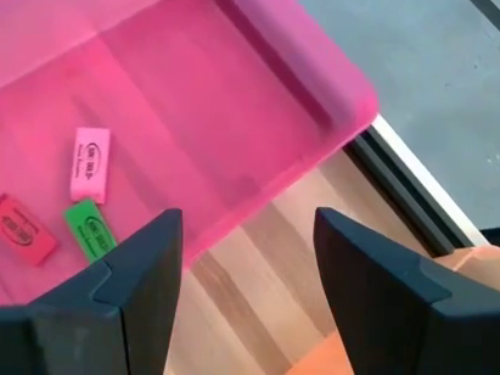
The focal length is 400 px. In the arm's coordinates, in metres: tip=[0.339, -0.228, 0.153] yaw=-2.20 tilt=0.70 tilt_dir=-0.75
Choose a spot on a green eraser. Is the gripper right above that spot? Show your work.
Green eraser: at (85, 222)
Going straight down, the gripper lands at: (208, 263)
Gap right in the picture ≈ -0.080 m
Gap up in the picture ≈ 0.023 m
Picture right, in the arm's axes = (cos(yaw), sin(yaw)) = (cos(-2.20), sin(-2.20)) = (-0.589, -0.808)
Picture up, in the arm's axes = (-sin(yaw), cos(yaw)) = (0.808, -0.589)
Move = gap right * picture right + gap up * picture up = -0.080 * (-0.589, -0.808) + 0.023 * (0.808, -0.589) = (0.066, 0.051) m
New position = tip + move = (0.339, -0.228) + (0.066, 0.051) = (0.405, -0.177) m
Length of the move = sqrt(0.066^2 + 0.051^2) = 0.083 m
Lined up (within 0.02 m)? 0.083 >= 0.02, so no
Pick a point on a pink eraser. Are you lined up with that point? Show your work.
Pink eraser: at (91, 144)
Going straight down, the gripper lands at: (208, 263)
Gap right in the picture ≈ -0.081 m
Gap up in the picture ≈ 0.076 m
Picture right, in the arm's axes = (cos(yaw), sin(yaw)) = (cos(-2.20), sin(-2.20)) = (-0.589, -0.808)
Picture up, in the arm's axes = (-sin(yaw), cos(yaw)) = (0.808, -0.589)
Move = gap right * picture right + gap up * picture up = -0.081 * (-0.589, -0.808) + 0.076 * (0.808, -0.589) = (0.109, 0.021) m
New position = tip + move = (0.339, -0.228) + (0.109, 0.021) = (0.448, -0.207) m
Length of the move = sqrt(0.109^2 + 0.021^2) = 0.111 m
Lined up (within 0.02 m)? 0.111 >= 0.02, so no
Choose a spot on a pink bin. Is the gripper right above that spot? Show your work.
Pink bin: at (156, 44)
Going straight down, the gripper lands at: (208, 263)
Gap right in the picture ≈ -0.044 m
Gap up in the picture ≈ 0.160 m
Picture right, in the arm's axes = (cos(yaw), sin(yaw)) = (cos(-2.20), sin(-2.20)) = (-0.589, -0.808)
Picture up, in the arm's axes = (-sin(yaw), cos(yaw)) = (0.808, -0.589)
Move = gap right * picture right + gap up * picture up = -0.044 * (-0.589, -0.808) + 0.160 * (0.808, -0.589) = (0.155, -0.059) m
New position = tip + move = (0.339, -0.228) + (0.155, -0.059) = (0.494, -0.287) m
Length of the move = sqrt(0.155^2 + (-0.059)^2) = 0.166 m
Lined up (within 0.02 m)? 0.166 >= 0.02, so no
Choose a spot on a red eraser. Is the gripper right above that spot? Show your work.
Red eraser: at (10, 220)
Going straight down, the gripper lands at: (208, 263)
Gap right in the picture ≈ -0.128 m
Gap up in the picture ≈ 0.024 m
Picture right, in the arm's axes = (cos(yaw), sin(yaw)) = (cos(-2.20), sin(-2.20)) = (-0.589, -0.808)
Picture up, in the arm's axes = (-sin(yaw), cos(yaw)) = (0.808, -0.589)
Move = gap right * picture right + gap up * picture up = -0.128 * (-0.589, -0.808) + 0.024 * (0.808, -0.589) = (0.095, 0.089) m
New position = tip + move = (0.339, -0.228) + (0.095, 0.089) = (0.434, -0.139) m
Length of the move = sqrt(0.095^2 + 0.089^2) = 0.130 m
Lined up (within 0.02 m)? 0.130 >= 0.02, so no
